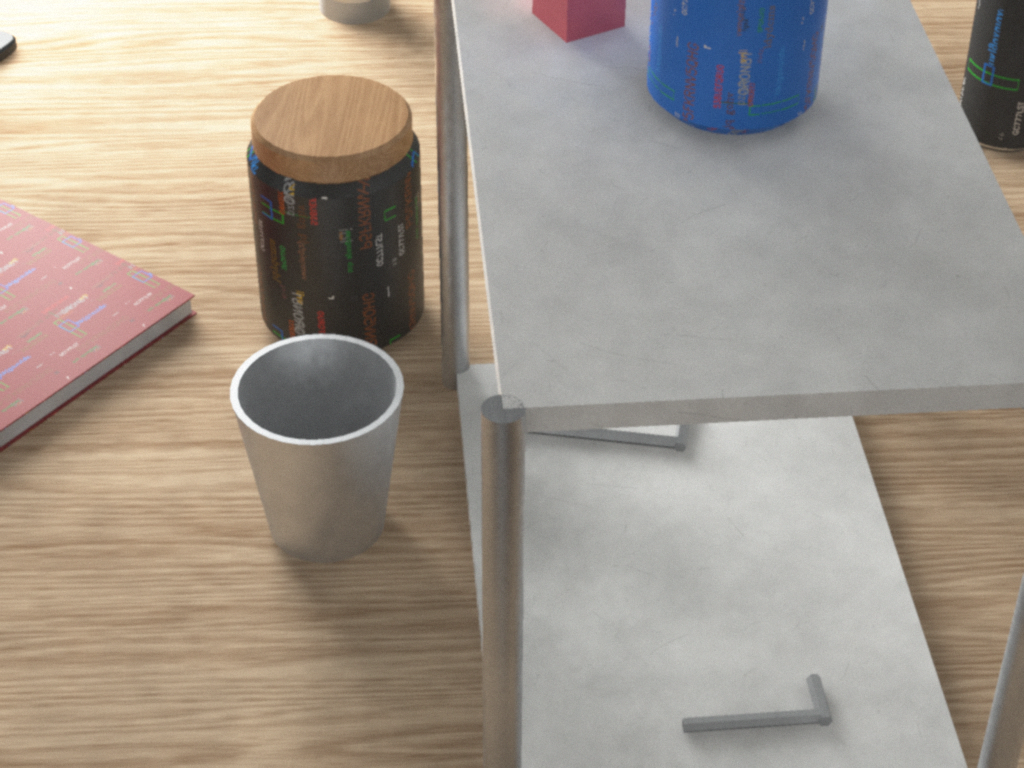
In the real scene, the jar near column 337, row 210 and point column 630, row 530 are separated by 20.3 centimetres, point to point.
In the real scene, the cup near column 322, row 477 and point column 987, row 413 are separated by 33.4 centimetres, point to point.
In the real scene, point column 274, row 251 and the hex key near column 628, row 437 are separated by 19.3 centimetres, point to point.
